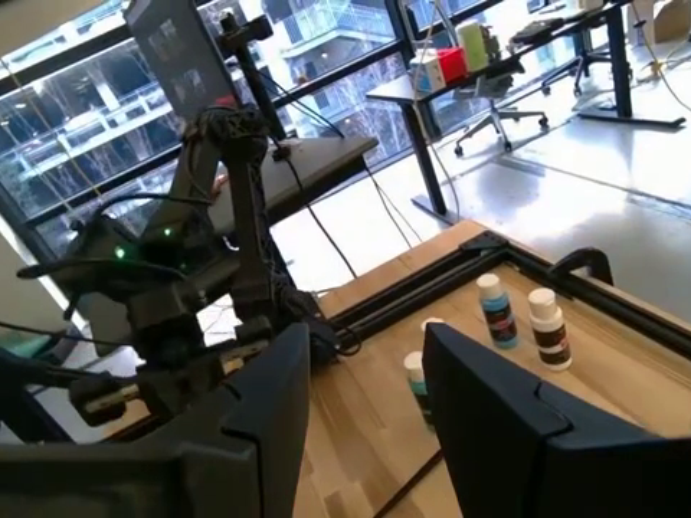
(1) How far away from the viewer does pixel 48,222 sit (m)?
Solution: Approx. 3.271 m
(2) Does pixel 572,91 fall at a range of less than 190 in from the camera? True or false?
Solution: True
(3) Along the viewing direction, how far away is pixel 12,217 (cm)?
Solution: Approx. 314.4 cm
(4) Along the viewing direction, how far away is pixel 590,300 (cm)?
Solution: Approx. 61.0 cm
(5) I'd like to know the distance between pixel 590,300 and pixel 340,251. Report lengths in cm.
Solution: Approx. 211.9 cm
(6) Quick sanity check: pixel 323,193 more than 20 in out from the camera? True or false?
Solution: True
